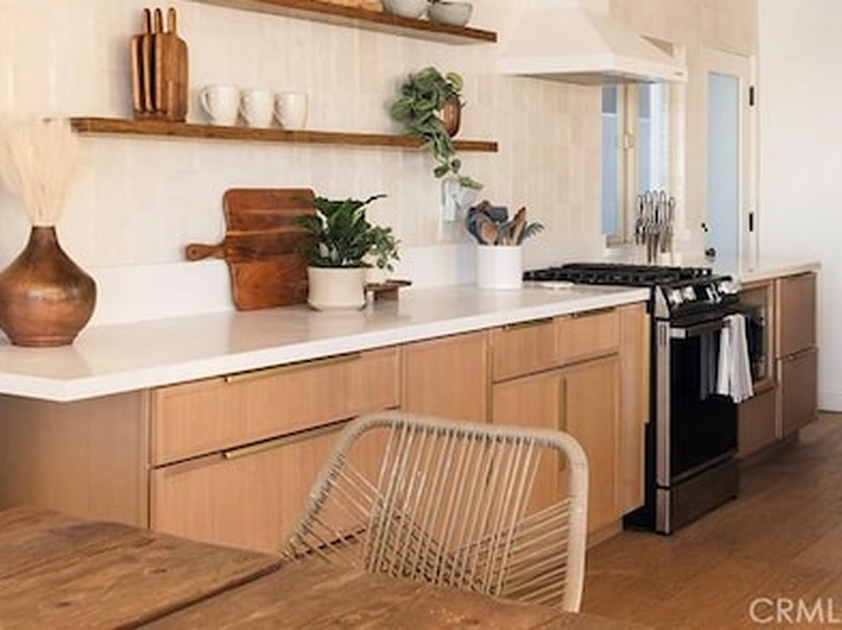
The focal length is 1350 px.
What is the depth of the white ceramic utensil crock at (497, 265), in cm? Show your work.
Edge pixels: (476, 267), (523, 267)
True span ≈ 16.9 cm
Span in pixels = 523 - 476 = 47 px
Distance from the camera = focal length * true span / span in pixels = 1350 * 16.9 / 47 = 485.4 cm
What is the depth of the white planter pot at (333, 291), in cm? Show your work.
Edge pixels: (308, 288), (366, 288)
True span ≈ 16.9 cm
Span in pixels = 366 - 308 = 58 px
Distance from the camera = focal length * true span / span in pixels = 1350 * 16.9 / 58 = 393.4 cm
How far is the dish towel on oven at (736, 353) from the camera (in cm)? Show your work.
Edge pixels: (732, 314), (735, 404)
True span ≈ 34.3 cm
Span in pixels = sqrt((735 - 732)^2 + (404 - 314)^2) = 90 px
Distance from the camera = focal length * true span / span in pixels = 1350 * 34.3 / 90 = 514.5 cm
